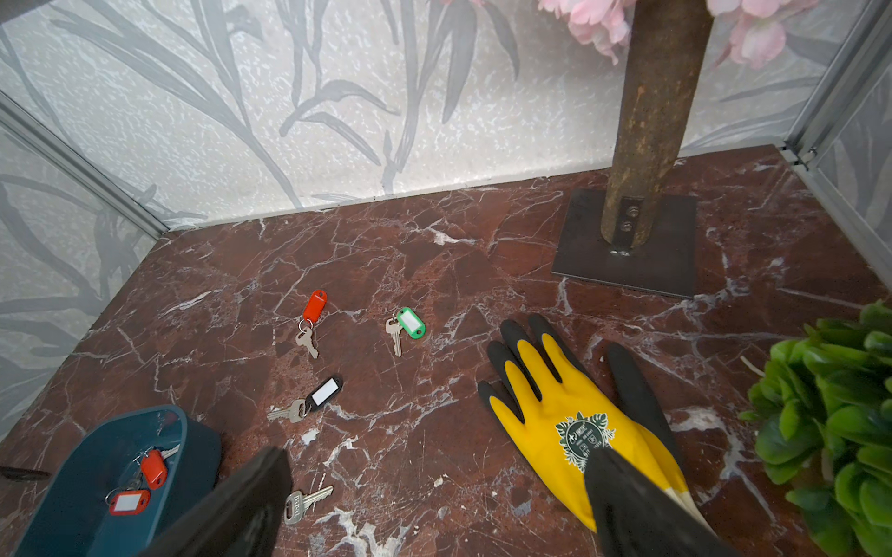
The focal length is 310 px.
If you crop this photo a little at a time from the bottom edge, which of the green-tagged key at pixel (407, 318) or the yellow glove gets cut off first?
the yellow glove

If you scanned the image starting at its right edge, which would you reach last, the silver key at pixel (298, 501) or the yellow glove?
the silver key

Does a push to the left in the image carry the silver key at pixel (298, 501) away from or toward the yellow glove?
away from

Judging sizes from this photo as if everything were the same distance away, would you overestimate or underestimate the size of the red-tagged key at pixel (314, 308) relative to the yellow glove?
underestimate

